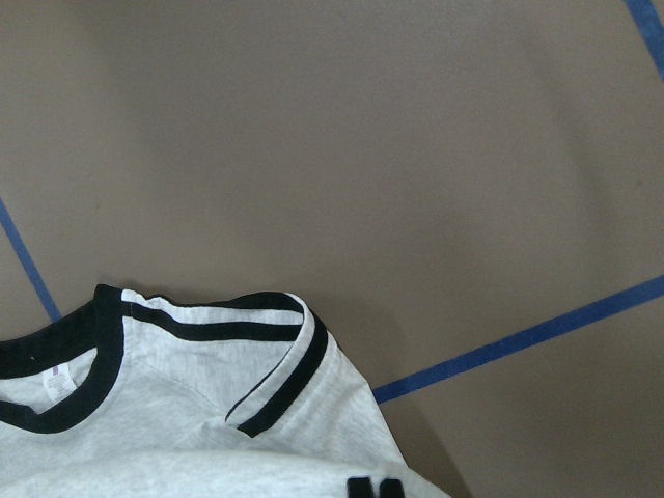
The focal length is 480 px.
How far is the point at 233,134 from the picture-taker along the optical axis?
284 mm

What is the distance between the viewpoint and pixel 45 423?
346 millimetres

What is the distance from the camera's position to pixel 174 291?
30.7cm

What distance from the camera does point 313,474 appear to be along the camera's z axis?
190 mm

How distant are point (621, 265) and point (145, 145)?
27.9 centimetres

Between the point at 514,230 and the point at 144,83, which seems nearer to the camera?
the point at 514,230

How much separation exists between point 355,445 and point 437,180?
0.156 metres

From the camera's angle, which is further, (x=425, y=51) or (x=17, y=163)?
(x=17, y=163)

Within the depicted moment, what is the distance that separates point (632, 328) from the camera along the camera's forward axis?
0.248 m

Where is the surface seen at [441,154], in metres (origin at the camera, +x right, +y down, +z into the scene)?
(0.058, -0.050, 0.259)

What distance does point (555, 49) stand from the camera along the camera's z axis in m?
0.239

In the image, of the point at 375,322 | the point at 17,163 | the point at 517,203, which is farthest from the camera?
the point at 17,163

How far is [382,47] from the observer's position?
0.847ft

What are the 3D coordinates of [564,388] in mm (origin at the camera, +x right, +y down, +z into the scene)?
(126, 77, 260)

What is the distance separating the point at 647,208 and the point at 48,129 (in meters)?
0.359

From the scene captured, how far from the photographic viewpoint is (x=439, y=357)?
10.79 inches

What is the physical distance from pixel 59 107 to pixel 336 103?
0.612 feet

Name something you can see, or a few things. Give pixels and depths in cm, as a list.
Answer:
- striped sleeves (271, 375): 27.9 cm
